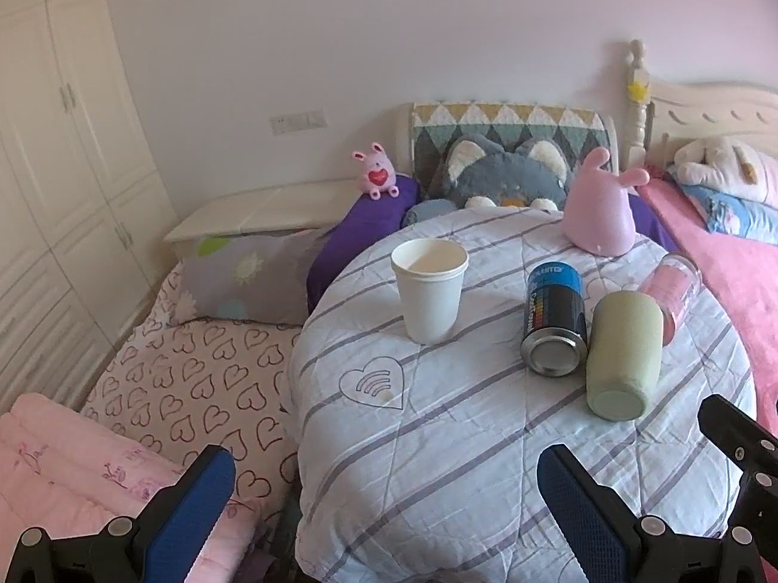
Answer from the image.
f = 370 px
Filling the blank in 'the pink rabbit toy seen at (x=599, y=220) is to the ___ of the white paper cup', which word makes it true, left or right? right
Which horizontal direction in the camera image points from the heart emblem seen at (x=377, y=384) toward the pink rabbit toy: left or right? right
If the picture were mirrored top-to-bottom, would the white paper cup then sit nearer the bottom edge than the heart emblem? yes
